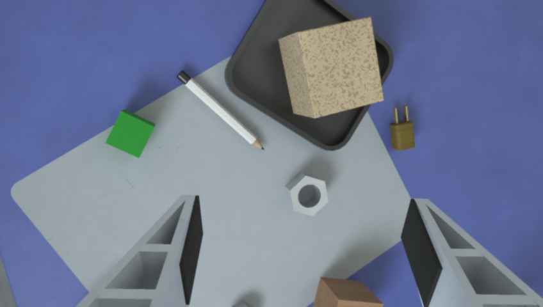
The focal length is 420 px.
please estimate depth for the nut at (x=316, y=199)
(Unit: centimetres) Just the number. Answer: 44.5
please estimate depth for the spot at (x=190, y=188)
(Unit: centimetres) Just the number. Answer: 42.2
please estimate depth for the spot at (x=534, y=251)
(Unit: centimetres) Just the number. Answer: 54.9
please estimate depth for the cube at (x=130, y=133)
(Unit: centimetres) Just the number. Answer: 36.9
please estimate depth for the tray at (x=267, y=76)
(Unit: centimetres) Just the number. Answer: 42.0
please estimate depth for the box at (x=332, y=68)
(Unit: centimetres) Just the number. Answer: 36.7
